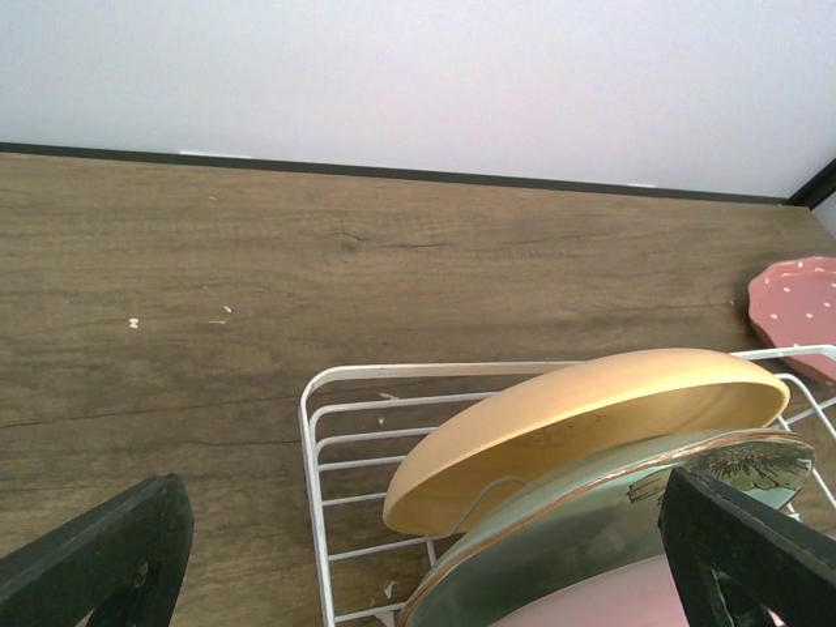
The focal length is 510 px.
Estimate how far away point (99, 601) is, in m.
0.071
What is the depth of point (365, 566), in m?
0.302
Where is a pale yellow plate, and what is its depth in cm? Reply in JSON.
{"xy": [572, 412], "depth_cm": 17.3}
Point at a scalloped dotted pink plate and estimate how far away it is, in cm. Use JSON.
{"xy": [793, 293], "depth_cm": 58.3}
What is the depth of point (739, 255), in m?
0.633
